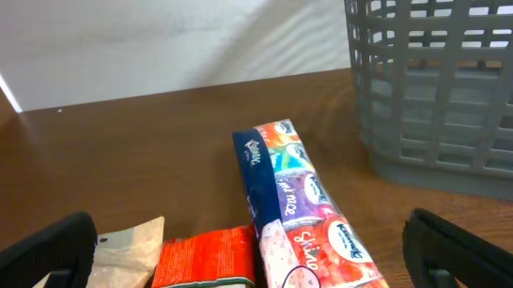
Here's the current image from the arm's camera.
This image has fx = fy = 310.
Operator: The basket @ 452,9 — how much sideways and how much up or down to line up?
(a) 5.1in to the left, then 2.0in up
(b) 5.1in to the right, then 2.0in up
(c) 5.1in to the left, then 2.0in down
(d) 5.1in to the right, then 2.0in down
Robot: b
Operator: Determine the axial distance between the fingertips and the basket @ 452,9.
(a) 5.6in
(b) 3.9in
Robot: a
